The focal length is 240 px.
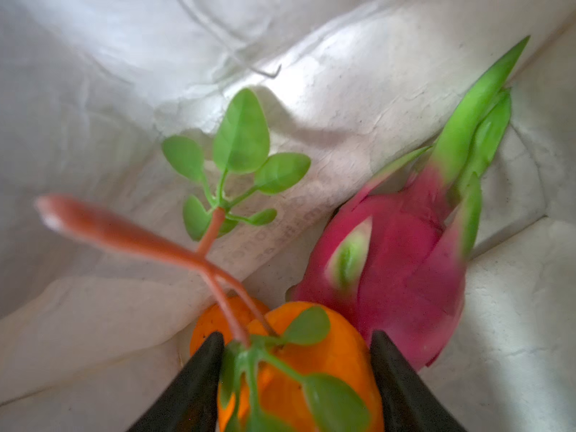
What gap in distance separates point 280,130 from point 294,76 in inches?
0.88

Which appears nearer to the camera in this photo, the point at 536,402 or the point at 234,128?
the point at 234,128

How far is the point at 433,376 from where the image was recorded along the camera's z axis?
0.16 m

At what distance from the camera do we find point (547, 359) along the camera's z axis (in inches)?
5.43

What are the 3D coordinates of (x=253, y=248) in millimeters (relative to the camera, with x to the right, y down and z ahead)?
(-22, 20, 162)

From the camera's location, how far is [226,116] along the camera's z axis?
81 millimetres

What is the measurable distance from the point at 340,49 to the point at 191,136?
0.186 feet

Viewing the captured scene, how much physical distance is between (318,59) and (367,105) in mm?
35

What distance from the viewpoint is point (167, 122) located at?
0.253 feet

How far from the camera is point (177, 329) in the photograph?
0.607 ft

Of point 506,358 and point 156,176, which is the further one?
point 506,358

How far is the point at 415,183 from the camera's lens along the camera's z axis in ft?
0.43

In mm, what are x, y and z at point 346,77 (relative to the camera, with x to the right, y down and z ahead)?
(22, -48, 87)

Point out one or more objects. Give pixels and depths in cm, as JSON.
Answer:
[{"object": "dragon fruit", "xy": [399, 261], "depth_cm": 11.0}, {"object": "leafy orange", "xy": [323, 359], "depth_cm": 7.2}]

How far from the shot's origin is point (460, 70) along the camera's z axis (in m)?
0.10

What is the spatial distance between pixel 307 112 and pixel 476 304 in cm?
16.5

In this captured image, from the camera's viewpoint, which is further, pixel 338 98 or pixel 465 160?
pixel 465 160

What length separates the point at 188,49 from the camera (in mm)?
61
